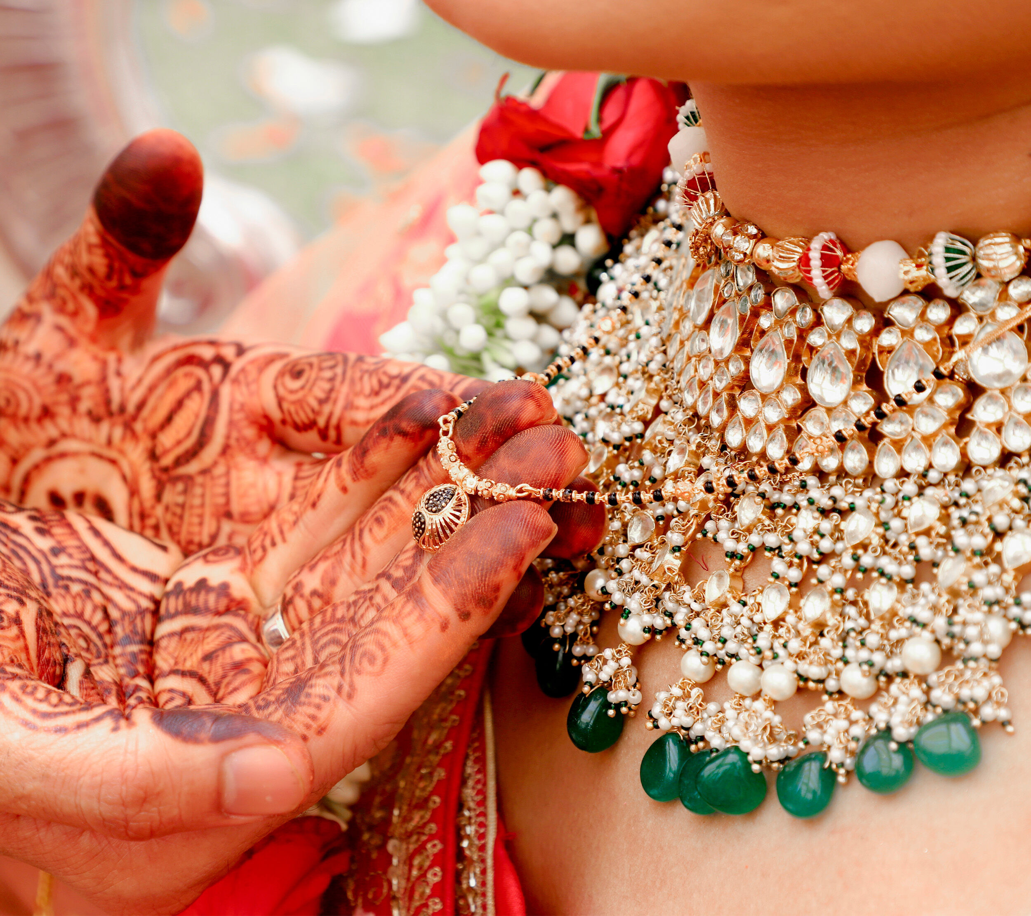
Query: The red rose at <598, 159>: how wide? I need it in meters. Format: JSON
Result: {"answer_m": 0.049}
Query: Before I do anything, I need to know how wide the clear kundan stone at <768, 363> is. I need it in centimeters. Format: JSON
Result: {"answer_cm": 0.7}
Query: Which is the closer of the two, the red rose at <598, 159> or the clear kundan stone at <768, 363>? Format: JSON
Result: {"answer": "clear kundan stone"}
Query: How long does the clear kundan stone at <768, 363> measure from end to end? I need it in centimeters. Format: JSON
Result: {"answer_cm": 1.3}
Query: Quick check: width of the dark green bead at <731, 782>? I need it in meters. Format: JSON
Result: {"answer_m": 0.013}
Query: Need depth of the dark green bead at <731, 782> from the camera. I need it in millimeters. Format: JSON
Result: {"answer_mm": 281}
